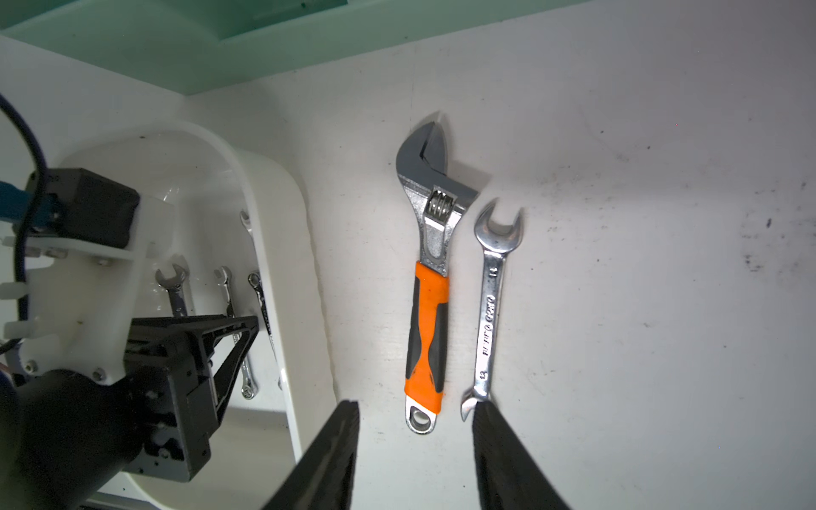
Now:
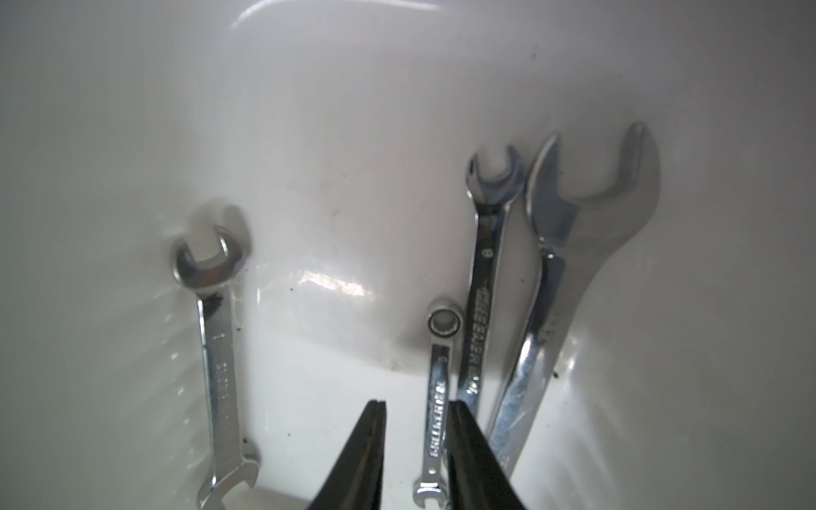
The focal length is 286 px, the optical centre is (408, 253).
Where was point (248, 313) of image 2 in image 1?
[190, 299]
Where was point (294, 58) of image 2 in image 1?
[181, 198]
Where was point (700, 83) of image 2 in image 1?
[293, 165]
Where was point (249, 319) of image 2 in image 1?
[191, 302]
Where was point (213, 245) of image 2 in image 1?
[171, 271]
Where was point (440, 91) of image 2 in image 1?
[222, 194]
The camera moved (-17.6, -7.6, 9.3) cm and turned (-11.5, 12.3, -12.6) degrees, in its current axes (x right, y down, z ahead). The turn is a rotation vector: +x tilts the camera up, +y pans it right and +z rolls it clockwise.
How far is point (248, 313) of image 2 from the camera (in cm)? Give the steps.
Same point in image 1: (190, 299)
Lens distortion: small
Corrected for the turn = (190, 299) rotated by (11.5, -12.3, 12.6) degrees = (71, 177)
Disparity in x = 71 − 248 = -177 px
Pixels from centre = 71 − 408 = -337 px
Depth = (focal length × move right − pixels from centre × move ahead) ÷ disparity = (286 × (-17.6) − (-337) × 9.3) ÷ (-177) = (-5033.6 − (-3134.1)) ÷ (-177) = -1899.5 ÷ (-177) = 10.7 cm
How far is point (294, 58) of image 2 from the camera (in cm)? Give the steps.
Same point in image 1: (181, 198)
Lens distortion: small, but non-square pixels can throw off triangulation
Depth ≈ 7.6 cm
